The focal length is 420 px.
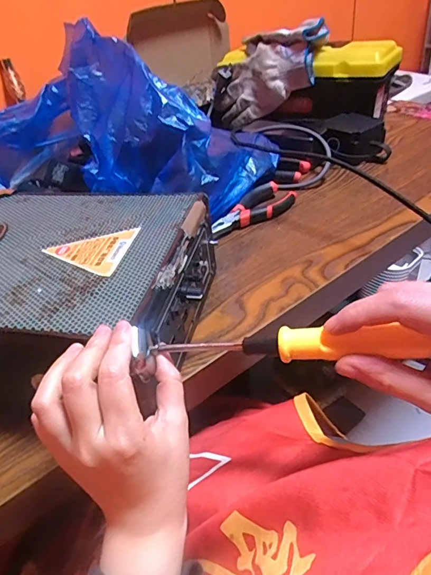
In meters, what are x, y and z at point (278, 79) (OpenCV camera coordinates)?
(0.103, -0.339, 0.689)

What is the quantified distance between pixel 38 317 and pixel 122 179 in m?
0.266

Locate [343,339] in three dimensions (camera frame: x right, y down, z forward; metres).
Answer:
(0.068, 0.028, 0.226)

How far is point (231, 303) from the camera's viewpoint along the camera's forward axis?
0.419 meters

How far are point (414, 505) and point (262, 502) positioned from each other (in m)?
0.088

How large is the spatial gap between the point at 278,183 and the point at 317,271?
0.186m

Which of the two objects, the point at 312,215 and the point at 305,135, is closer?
the point at 312,215

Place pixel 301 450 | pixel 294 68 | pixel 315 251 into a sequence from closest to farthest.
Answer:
pixel 301 450
pixel 315 251
pixel 294 68

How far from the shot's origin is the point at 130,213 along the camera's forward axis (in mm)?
392

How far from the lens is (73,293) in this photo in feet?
1.001

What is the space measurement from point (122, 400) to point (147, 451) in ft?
0.106

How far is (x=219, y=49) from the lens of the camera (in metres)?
0.929

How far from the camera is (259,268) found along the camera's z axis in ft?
1.512

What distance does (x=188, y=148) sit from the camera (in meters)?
0.465

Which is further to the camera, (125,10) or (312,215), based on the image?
(125,10)

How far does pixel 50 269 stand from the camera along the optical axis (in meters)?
0.334

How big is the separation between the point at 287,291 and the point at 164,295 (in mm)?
160

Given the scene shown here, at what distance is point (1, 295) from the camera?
31.3cm

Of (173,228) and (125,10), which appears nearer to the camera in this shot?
(173,228)

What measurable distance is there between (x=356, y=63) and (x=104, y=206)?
1.502ft

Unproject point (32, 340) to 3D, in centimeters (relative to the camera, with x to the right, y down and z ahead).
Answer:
(-12.0, 3.5, 27.8)

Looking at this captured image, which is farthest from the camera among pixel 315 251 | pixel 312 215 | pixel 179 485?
pixel 312 215

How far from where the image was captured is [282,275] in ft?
1.465
